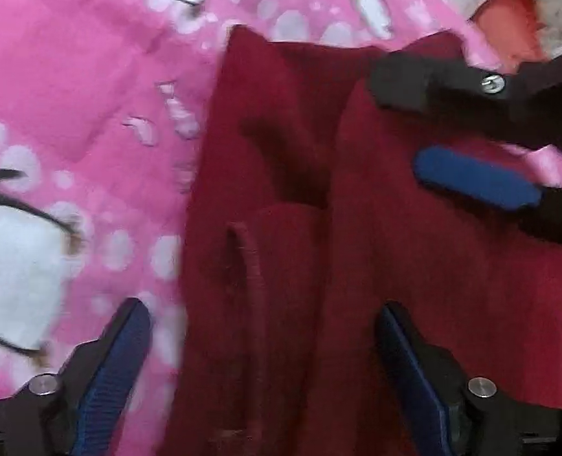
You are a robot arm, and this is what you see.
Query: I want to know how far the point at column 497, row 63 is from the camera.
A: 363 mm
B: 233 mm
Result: A
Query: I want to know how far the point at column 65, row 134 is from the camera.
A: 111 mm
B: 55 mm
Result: A
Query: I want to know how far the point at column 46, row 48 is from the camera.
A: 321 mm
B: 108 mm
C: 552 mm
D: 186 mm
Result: B
